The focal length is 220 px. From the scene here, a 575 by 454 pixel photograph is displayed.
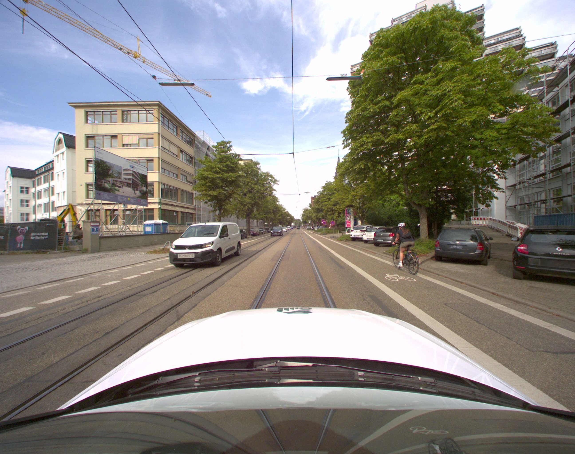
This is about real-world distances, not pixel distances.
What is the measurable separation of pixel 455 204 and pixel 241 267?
1812 centimetres

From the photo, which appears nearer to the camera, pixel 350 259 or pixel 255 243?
pixel 350 259

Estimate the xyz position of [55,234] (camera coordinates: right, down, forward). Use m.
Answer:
(-14.75, 0.55, 13.43)

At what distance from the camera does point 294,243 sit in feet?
65.8

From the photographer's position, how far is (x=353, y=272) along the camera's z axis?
275 inches

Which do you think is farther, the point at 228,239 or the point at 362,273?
the point at 228,239

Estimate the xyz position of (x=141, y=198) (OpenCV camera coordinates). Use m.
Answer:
(-12.91, -2.28, 18.54)

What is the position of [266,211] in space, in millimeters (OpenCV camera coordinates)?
(-6390, -3697, 56137)

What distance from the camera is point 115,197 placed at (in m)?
15.8

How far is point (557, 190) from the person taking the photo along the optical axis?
59.4ft

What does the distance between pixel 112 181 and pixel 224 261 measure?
41.9 ft

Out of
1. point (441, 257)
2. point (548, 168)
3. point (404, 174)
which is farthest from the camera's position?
point (548, 168)

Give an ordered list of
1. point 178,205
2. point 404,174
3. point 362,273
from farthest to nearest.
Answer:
point 178,205 > point 404,174 > point 362,273

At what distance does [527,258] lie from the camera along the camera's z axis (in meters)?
5.83

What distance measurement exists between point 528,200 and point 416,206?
51.9ft

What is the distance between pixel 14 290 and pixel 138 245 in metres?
12.4

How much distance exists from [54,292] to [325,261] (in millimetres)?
8319

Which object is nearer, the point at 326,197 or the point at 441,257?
the point at 441,257

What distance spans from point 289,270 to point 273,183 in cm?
3075

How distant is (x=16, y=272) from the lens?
814 cm

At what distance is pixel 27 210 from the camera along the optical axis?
216 feet

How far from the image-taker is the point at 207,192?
21676 mm

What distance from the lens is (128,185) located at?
17.1 meters
